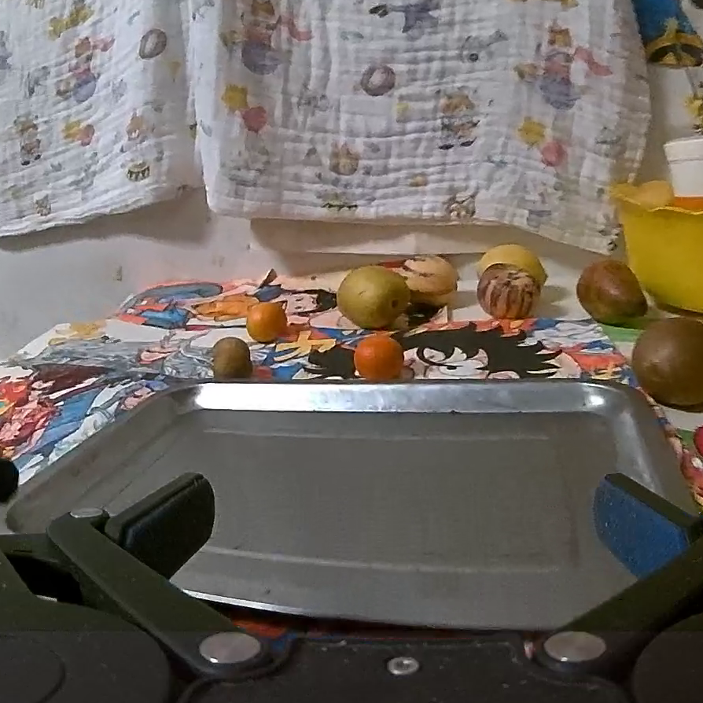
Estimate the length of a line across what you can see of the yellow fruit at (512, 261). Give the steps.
True span ≈ 5.9 cm
Endpoints: (482, 255), (544, 269)
Span in the image = √((544 − 482)² + (269 − 255)²) = 64 px
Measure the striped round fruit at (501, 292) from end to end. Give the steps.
True span ≈ 5.2 cm
Endpoints: (477, 292), (539, 292)
Span in the image = 539 − 477 = 62 px
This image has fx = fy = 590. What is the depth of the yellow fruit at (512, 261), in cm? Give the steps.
Depth = focal length × true span / span in the image = 590 × 5.9 / 64 = 54.4 cm
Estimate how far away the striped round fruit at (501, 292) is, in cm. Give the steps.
Depth = focal length × true span / span in the image = 590 × 5.2 / 62 = 49.5 cm
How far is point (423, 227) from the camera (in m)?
0.618
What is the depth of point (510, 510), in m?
0.245
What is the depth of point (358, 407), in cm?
35.7
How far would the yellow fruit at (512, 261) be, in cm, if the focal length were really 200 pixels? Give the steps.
Depth = focal length × true span / span in the image = 200 × 5.9 / 64 = 18.4 cm
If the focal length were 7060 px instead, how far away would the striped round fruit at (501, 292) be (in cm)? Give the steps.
Depth = focal length × true span / span in the image = 7060 × 5.2 / 62 = 592.1 cm
